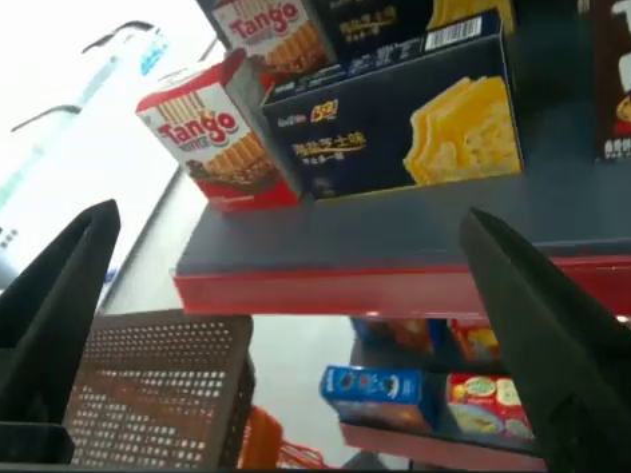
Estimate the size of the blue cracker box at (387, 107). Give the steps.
Real span ≈ 16.2 cm
Edges: (268, 125), (509, 90)
Span in pixels = √((509 − 268)² + (125 − 90)²) = 244 px
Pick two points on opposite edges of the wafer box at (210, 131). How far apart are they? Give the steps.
Real span ≈ 14.1 cm
Edges: (188, 69), (239, 208)
Span in pixels = √((239 − 188)² + (208 − 69)²) = 148 px
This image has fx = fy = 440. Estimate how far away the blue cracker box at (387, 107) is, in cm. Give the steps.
Distance = focal length × real span / span in pixels = 440 × 16.2 / 244 = 29.2 cm
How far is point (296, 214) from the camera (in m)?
0.40
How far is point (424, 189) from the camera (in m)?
0.34
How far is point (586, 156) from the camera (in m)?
0.29
